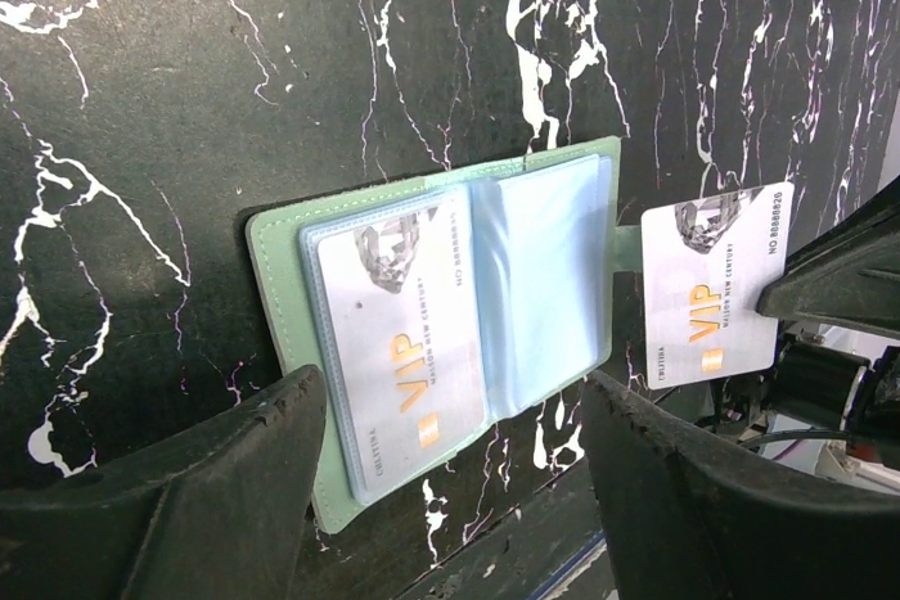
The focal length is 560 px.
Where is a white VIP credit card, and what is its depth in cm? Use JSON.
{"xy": [712, 238], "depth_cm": 20.2}
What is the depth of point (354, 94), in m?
0.155
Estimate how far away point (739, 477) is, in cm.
7.5
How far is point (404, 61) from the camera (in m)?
0.162
